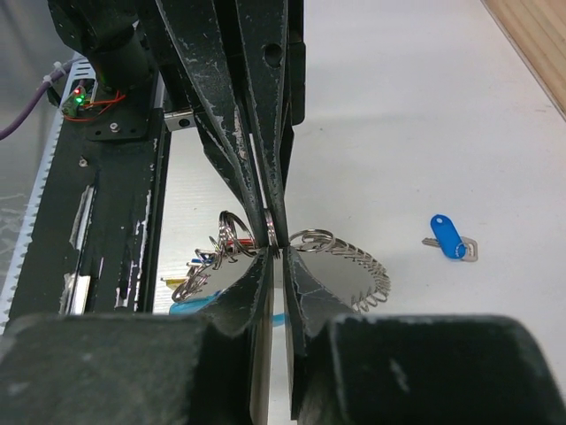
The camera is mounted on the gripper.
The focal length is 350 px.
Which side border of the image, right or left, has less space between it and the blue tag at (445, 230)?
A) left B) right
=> B)
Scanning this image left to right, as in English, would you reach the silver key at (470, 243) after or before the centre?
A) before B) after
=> B)
